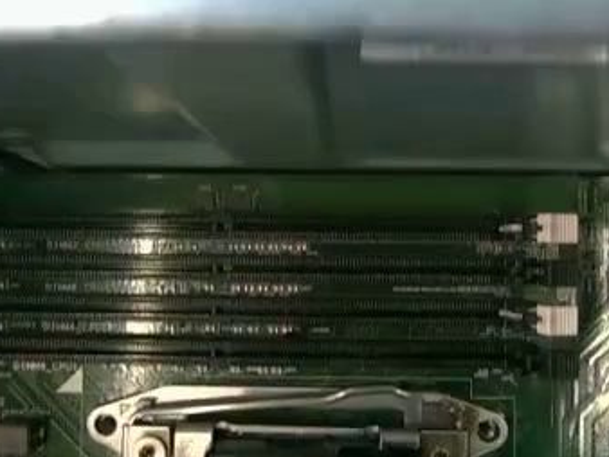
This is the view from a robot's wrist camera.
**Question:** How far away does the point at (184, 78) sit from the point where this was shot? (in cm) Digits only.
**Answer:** 9.1

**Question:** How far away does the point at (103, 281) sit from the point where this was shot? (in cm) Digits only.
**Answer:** 18.0

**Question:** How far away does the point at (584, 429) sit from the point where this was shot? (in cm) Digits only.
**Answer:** 17.4

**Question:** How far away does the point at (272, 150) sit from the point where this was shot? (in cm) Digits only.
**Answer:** 15.1

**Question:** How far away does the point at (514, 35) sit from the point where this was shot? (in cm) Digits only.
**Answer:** 6.8

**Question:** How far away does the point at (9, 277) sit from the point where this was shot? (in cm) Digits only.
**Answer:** 18.0

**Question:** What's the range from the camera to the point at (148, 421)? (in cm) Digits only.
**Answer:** 17.7

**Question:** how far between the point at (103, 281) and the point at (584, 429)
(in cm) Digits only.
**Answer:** 12.4

